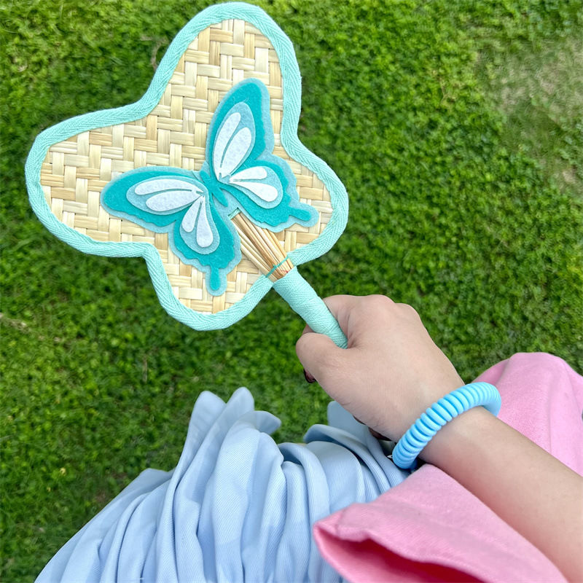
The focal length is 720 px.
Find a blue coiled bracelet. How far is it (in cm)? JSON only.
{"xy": [442, 417], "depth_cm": 37.1}
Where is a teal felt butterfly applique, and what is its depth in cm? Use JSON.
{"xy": [216, 188], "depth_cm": 46.2}
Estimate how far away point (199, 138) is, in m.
0.462
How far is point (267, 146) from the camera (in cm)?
46.8
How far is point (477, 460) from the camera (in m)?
0.365
